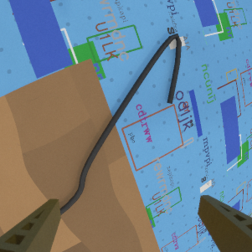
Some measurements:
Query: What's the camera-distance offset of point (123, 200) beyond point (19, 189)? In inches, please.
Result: 1.7
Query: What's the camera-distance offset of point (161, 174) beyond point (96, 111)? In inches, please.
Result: 1.6
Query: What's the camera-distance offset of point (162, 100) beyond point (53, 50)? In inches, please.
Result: 1.9
